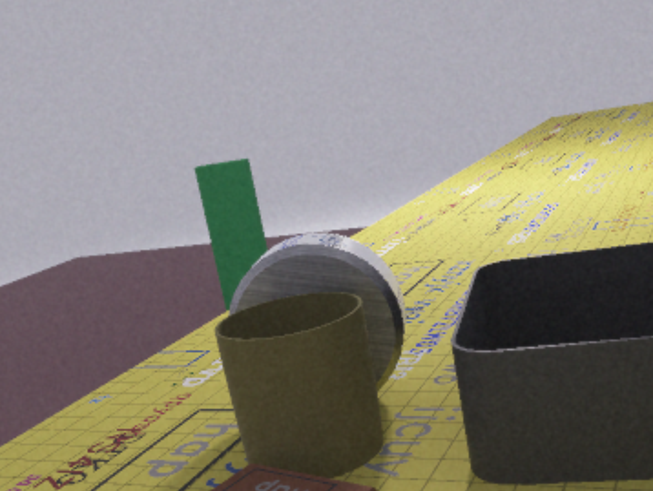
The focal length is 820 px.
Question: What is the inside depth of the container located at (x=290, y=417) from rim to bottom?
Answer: Approximately 5.6 centimetres

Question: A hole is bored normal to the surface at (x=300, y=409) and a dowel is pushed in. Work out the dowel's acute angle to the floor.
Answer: Approximately 1°

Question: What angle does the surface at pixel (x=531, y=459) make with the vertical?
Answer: Approximately 0°

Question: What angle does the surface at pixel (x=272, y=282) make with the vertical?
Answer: Approximately 0°

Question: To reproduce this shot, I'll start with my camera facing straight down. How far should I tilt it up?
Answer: Approximately 80°

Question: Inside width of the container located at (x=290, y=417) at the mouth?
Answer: Approximately 6.1 centimetres

